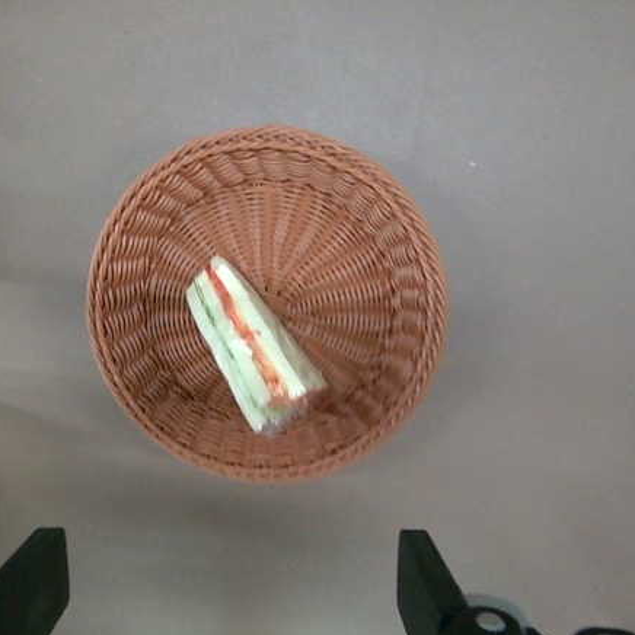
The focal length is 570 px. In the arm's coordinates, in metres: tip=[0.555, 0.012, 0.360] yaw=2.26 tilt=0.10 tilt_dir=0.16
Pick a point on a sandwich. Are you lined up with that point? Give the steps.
Sandwich: pixel (254, 348)
Going straight down, the gripper lands at: (278, 337)
Error right in the image ~ -0.018 m
Error up in the image ~ -0.008 m
Image right, in the arm's axes = (cos(yaw), sin(yaw)) = (cos(2.26), sin(2.26)) = (-0.636, 0.772)
Image up, in the arm's axes = (-sin(yaw), cos(yaw)) = (-0.772, -0.636)
Move = error right * image right + error up * image up = -0.018 * (-0.636, 0.772) + (-0.008) * (-0.772, -0.636) = (0.018, -0.009) m
Goal = tip + move = (0.555, 0.012) + (0.018, -0.009) = (0.573, 0.003) m
Distance to move = sqrt(0.018**2 + (-0.009)**2) = 0.02012 m
Lined up (within 0.02 m)? 0.02012 >= 0.02, so no
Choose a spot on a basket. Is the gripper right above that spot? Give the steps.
Basket: pixel (131, 219)
Going straight down, the gripper lands at: (278, 337)
Error right in the image ~ -0.116 m
Error up in the image ~ 0.087 m
Image right, in the arm's axes = (cos(yaw), sin(yaw)) = (cos(2.26), sin(2.26)) = (-0.636, 0.772)
Image up, in the arm's axes = (-sin(yaw), cos(yaw)) = (-0.772, -0.636)
Move = error right * image right + error up * image up = -0.116 * (-0.636, 0.772) + 0.087 * (-0.772, -0.636) = (0.007, -0.145) m
Goal = tip + move = (0.555, 0.012) + (0.007, -0.145) = (0.562, -0.133) m
Distance to move = sqrt(0.007**2 + (-0.145)**2) = 0.145 m
Lined up (within 0.02 m)? 0.145 >= 0.02, so no
